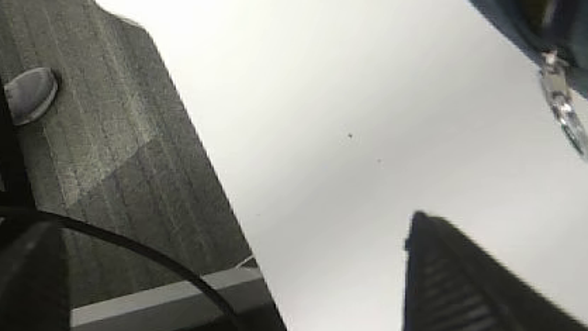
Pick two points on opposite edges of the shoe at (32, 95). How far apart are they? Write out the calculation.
Real size ≈ 10.1 cm
Edge pixels: (23, 73), (41, 116)
Size in pixels = sqrt((41 - 23)^2 + (116 - 73)^2) = 47 px
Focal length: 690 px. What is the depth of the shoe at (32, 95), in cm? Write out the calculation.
Depth = focal length * real size / size in pixels = 690 * 10.1 / 47 = 148.3 cm
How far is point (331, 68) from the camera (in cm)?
33.7
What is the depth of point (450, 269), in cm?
9.7
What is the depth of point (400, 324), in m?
0.282
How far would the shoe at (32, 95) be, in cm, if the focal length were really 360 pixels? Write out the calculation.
Depth = focal length * real size / size in pixels = 360 * 10.1 / 47 = 77.4 cm
